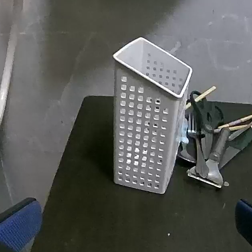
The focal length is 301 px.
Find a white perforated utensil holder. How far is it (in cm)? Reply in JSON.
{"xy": [149, 121], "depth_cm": 33.2}
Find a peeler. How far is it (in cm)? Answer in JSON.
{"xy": [209, 169], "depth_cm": 41.2}
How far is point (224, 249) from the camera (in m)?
0.30
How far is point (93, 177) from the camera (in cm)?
40.0
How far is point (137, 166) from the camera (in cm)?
36.6
